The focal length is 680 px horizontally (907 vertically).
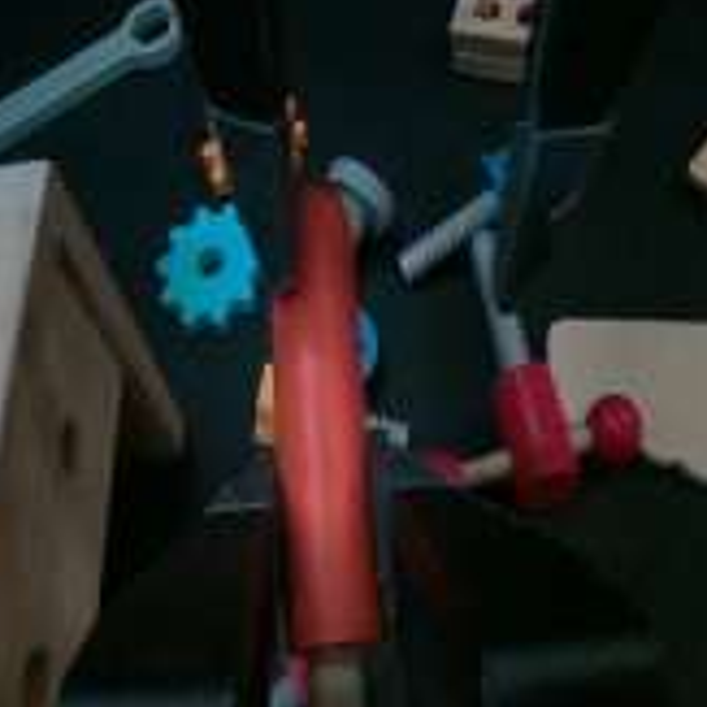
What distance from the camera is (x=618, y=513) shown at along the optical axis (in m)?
0.225

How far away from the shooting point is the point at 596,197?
274 millimetres

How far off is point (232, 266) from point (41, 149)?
0.401 feet

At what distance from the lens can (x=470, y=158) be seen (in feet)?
0.946

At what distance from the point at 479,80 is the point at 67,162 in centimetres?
19.2

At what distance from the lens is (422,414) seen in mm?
247

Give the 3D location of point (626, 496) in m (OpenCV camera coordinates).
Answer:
(0.089, 0.035, 0.227)

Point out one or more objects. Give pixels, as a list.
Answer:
- nail file (318, 422)

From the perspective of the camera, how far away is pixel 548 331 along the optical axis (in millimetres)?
253

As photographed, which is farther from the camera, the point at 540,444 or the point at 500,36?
the point at 500,36

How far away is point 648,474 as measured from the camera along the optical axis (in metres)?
0.229

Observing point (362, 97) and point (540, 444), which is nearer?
point (540, 444)

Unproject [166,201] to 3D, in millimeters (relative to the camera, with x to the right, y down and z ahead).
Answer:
(-83, -50, 297)

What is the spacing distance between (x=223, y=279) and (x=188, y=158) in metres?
0.063

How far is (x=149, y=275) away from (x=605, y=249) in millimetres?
182

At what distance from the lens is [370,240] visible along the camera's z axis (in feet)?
0.909

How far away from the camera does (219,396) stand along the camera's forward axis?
10.07 inches
